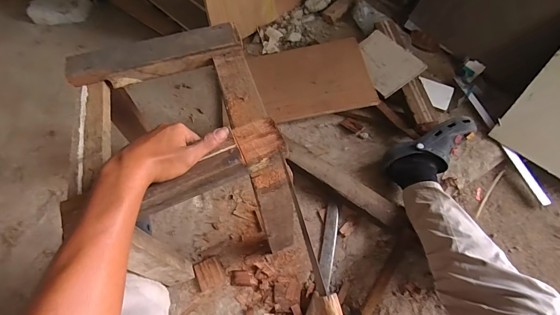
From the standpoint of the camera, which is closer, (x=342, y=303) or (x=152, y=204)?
(x=152, y=204)

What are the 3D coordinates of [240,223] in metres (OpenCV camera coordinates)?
(-0.100, 0.168, 0.787)

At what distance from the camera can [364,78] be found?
0.926 m

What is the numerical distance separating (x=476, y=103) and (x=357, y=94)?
1.224 feet

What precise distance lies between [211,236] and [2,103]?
0.849m

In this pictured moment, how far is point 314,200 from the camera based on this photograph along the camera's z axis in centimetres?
80.9

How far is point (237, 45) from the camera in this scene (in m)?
0.575

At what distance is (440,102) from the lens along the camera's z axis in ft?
3.183

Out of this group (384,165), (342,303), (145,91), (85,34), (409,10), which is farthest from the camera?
(85,34)

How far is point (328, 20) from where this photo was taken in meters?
1.171

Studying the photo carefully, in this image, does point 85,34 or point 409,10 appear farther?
point 85,34

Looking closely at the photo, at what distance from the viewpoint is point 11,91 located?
1039 mm

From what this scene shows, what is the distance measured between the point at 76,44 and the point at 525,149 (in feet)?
5.333

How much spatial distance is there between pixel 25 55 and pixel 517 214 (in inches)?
66.94

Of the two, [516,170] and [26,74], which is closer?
[516,170]

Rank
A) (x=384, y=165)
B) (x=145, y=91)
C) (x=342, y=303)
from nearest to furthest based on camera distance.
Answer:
(x=342, y=303) < (x=384, y=165) < (x=145, y=91)

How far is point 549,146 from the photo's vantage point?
93.0 centimetres

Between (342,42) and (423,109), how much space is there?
34.9cm

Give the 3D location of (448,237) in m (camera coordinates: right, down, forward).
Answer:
(0.331, 0.157, 0.611)

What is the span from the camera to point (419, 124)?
33.16 inches

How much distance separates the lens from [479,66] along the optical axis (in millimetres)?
1005

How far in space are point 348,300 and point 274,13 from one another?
98.7 cm

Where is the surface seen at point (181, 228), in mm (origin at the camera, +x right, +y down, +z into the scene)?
(-252, 181, 791)
